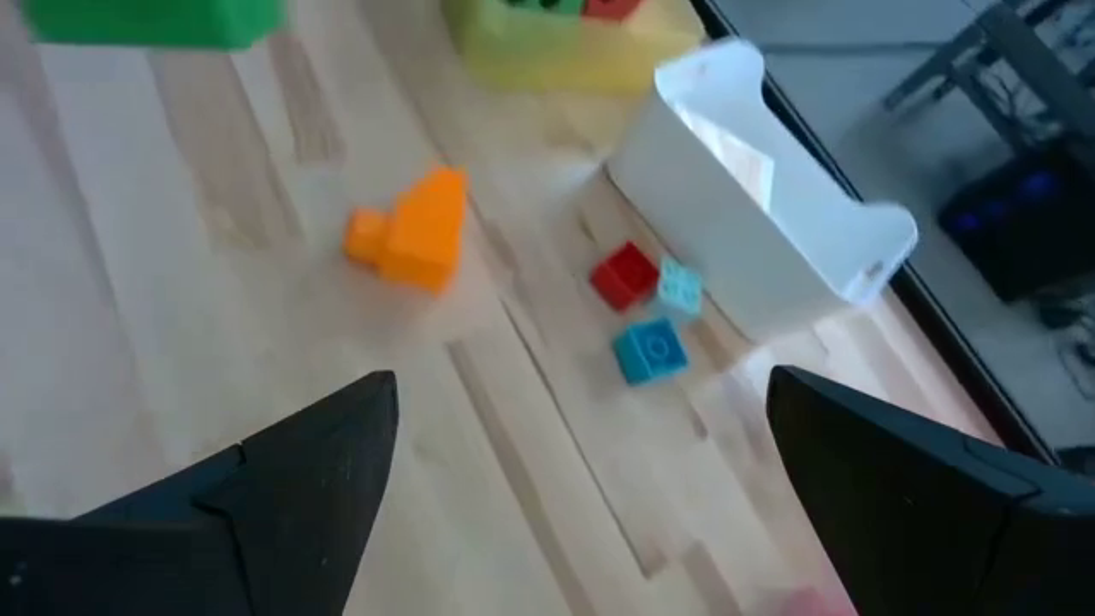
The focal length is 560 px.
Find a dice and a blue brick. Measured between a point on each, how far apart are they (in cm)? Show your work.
Dice: pixel (678, 300), depth ≈ 35.4 cm
Blue brick: pixel (652, 356), depth ≈ 32.3 cm
Offset in the image plane ≈ 4.0 cm
Depth offset = 35.4 - 32.3 = 3.1 cm
Straight-line distance = √(offset in the image plane² + depth offset²) = √(4.0² + 3.1²) = 5.1 cm
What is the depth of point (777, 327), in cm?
36.9
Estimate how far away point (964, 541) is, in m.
0.06
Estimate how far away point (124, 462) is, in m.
0.22
